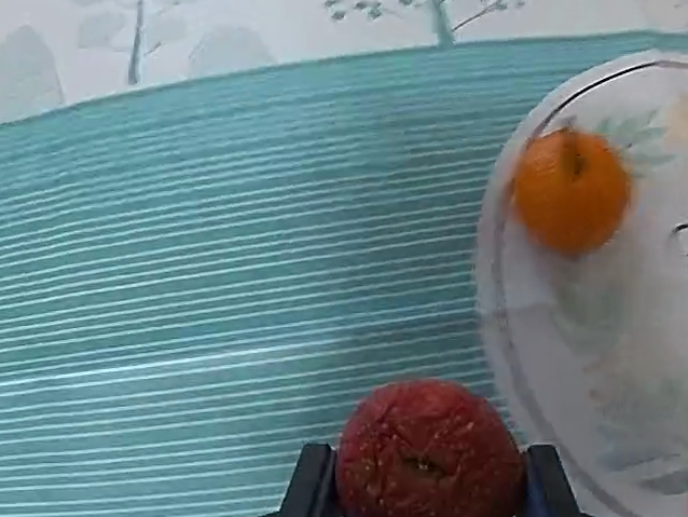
> Rejecting the object shown higher in the frame, which of the dark brown fruit near 430,465 or the orange near 568,184 would be chosen?
[A] the orange
[B] the dark brown fruit
[B]
> An instruction says 'move ___ from the orange near 568,184 to reach the dark brown fruit near 430,465' in the camera's view. Which word would make it wrong, right or left?
[A] left
[B] right
[B]
> Would it be false to say the dark brown fruit near 430,465 is to the right of the orange near 568,184 from the camera's view?
[A] yes
[B] no
[A]
